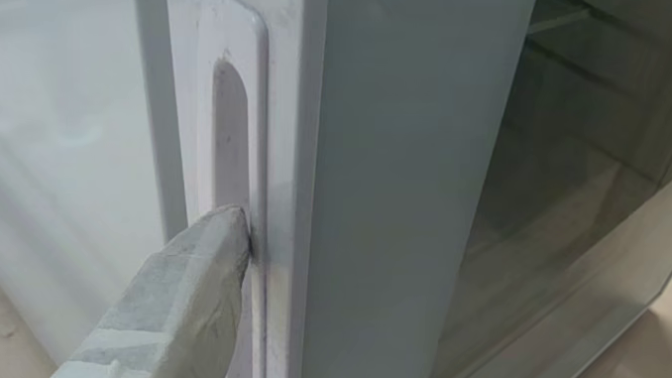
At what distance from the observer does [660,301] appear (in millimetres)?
502

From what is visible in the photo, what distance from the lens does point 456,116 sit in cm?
13.3

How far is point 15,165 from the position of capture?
0.873 ft

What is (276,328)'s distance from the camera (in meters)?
0.142

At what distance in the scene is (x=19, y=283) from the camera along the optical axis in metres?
0.391

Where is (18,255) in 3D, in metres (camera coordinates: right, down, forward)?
(-0.157, 0.035, 0.349)

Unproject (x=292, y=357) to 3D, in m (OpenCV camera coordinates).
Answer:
(-0.009, 0.038, 0.145)

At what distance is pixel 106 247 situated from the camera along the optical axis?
0.707 feet

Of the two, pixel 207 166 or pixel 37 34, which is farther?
pixel 37 34

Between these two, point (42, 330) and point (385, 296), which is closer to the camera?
point (385, 296)

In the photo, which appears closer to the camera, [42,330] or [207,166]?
[207,166]

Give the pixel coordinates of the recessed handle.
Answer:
(233, 141)

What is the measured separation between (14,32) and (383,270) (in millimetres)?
130

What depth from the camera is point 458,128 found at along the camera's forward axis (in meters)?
0.135

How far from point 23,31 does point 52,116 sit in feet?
0.079

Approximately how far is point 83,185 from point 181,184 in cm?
6.1

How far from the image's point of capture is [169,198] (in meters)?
0.162
